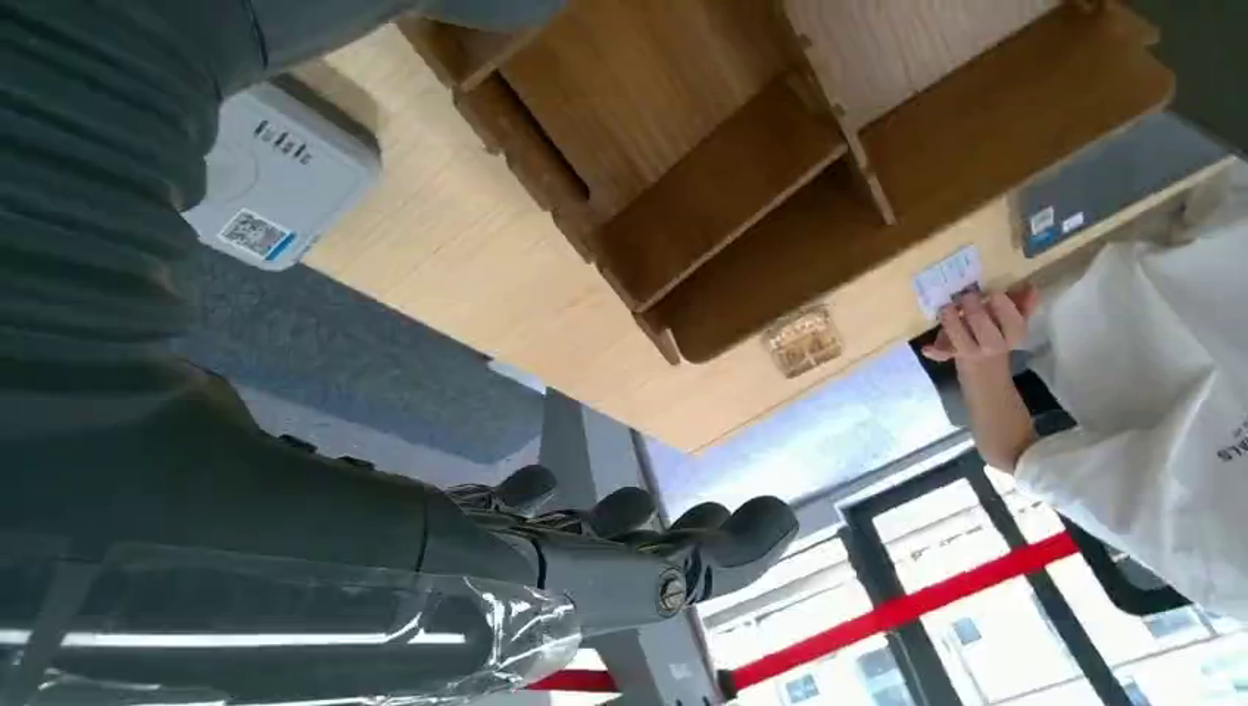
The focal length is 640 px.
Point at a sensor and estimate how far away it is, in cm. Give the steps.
Location: (802, 339)
Opposite edges: (770, 355), (834, 325)
Apparent size = sqrt((834 - 770)**2 + (355 - 325)**2) = 71 px
Actual size ~ 6.0 cm
Depth = focal length * actual size / apparent size = 640 * 6.0 / 71 = 54.1 cm
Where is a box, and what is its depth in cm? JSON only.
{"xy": [738, 177], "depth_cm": 24.1}
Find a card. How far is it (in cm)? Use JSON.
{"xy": [945, 278], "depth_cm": 54.2}
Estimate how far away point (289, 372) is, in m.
1.520
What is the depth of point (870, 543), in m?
3.221
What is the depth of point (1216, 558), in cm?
65.9
